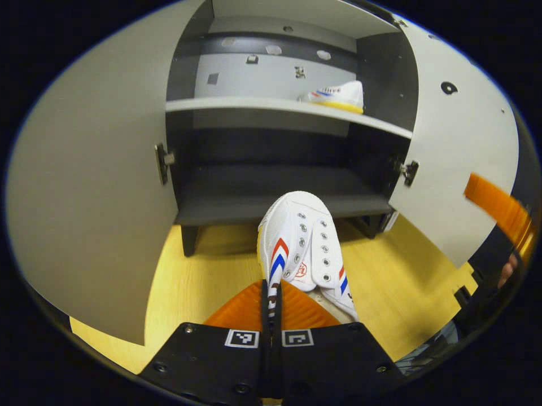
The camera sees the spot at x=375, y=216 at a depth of 37.2 cm.
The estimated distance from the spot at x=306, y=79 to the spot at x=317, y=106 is 31.1 cm.
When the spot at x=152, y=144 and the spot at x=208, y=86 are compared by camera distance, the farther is the spot at x=208, y=86.
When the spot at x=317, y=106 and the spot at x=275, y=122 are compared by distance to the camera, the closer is the spot at x=317, y=106.
